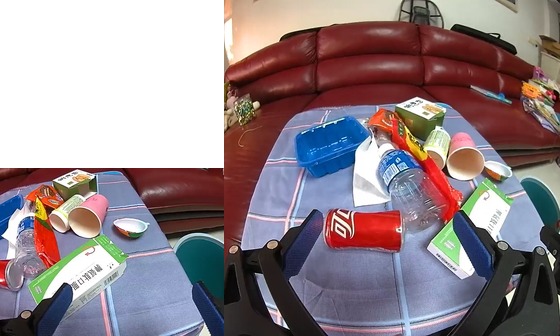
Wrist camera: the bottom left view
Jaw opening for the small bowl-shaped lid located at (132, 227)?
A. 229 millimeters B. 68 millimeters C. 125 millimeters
B. 68 millimeters
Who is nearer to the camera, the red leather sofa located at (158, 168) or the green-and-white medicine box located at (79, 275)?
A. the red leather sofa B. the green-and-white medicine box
B. the green-and-white medicine box
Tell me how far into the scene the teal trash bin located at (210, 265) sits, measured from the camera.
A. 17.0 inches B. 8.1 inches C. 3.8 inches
A. 17.0 inches
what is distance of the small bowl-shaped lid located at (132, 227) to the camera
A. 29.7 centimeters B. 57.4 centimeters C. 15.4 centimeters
A. 29.7 centimeters
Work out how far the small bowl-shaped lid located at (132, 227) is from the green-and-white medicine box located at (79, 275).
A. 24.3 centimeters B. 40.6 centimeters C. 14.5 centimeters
C. 14.5 centimeters
